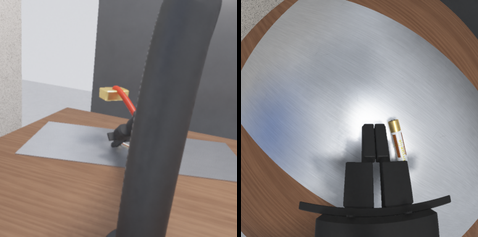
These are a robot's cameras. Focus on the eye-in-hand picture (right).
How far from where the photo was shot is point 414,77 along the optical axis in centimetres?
12.2

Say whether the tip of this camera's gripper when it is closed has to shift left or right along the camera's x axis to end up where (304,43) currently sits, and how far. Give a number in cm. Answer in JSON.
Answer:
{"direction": "left", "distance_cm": 8.2}

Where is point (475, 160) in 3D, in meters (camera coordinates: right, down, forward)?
(0.170, 0.062, 0.121)

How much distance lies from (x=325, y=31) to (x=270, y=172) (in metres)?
0.192

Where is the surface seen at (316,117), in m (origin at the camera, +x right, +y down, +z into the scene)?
(-0.044, -0.001, 0.123)

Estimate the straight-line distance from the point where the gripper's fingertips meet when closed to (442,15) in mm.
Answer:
219

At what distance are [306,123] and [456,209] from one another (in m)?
0.254

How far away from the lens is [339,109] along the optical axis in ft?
0.403

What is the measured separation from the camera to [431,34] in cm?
12.5

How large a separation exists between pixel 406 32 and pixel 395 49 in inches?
1.30

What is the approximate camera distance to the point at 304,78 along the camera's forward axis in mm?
123

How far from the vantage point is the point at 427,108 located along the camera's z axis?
12.2cm

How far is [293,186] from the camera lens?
0.412 feet

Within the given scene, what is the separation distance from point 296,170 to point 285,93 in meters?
0.089

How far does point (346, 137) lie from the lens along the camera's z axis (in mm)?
123

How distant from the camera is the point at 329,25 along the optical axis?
0.405 ft

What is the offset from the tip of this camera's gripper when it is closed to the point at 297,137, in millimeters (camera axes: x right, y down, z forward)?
(-80, 12, 5)

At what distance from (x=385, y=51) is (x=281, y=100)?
0.427 ft

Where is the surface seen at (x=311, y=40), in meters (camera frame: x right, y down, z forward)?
(-0.059, -0.094, 0.124)

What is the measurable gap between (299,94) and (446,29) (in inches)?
8.94

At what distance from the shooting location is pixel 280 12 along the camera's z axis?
12.8 cm
